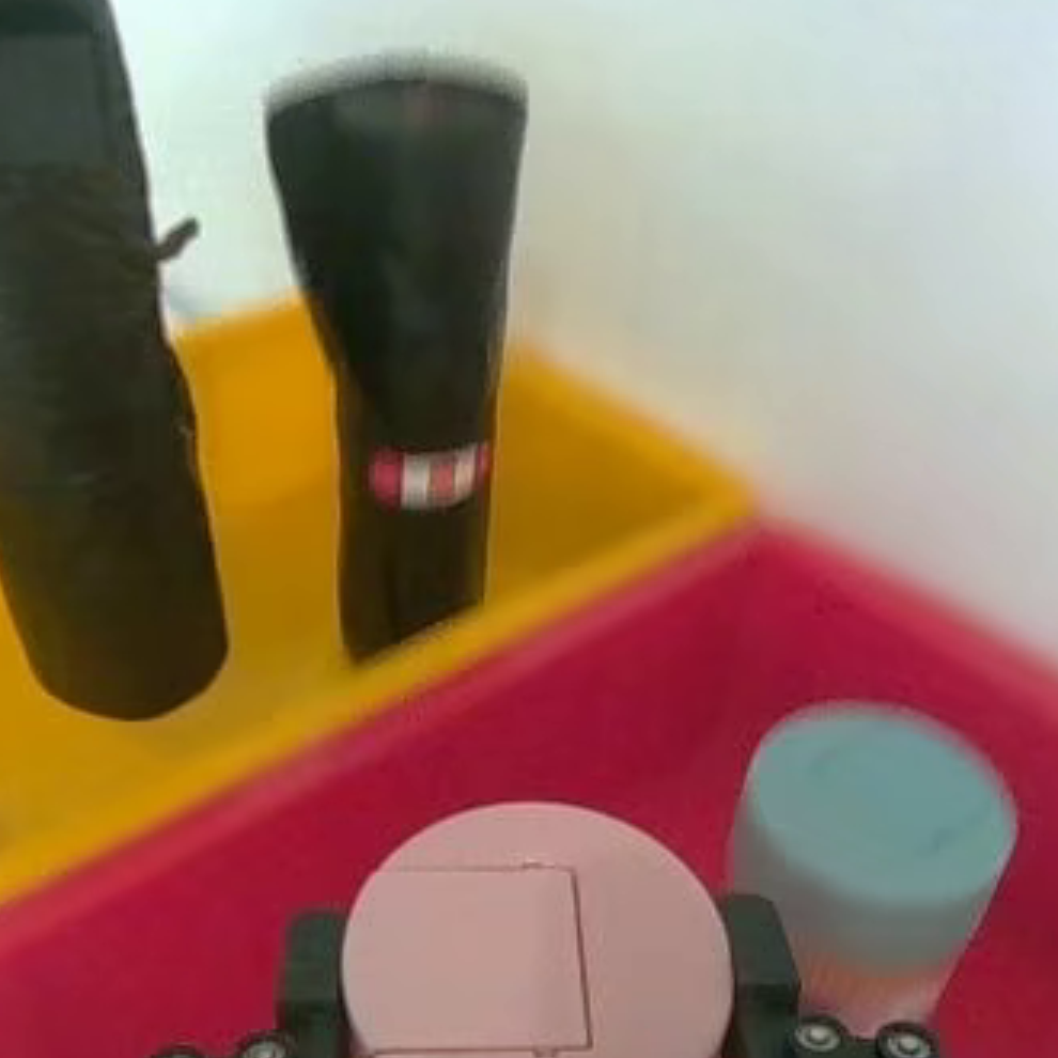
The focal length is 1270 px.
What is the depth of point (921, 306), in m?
0.304
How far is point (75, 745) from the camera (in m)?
0.355
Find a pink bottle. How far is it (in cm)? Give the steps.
Position in the image: (537, 982)
Edge pixels: (349, 1021), (730, 993)
Apparent size = sqrt((730 - 349)**2 + (1021 - 993)**2) = 382 px
Actual size ~ 4.5 cm
Distance = focal length * actual size / apparent size = 1270 * 4.5 / 382 = 15.0 cm
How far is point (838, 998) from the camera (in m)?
0.238
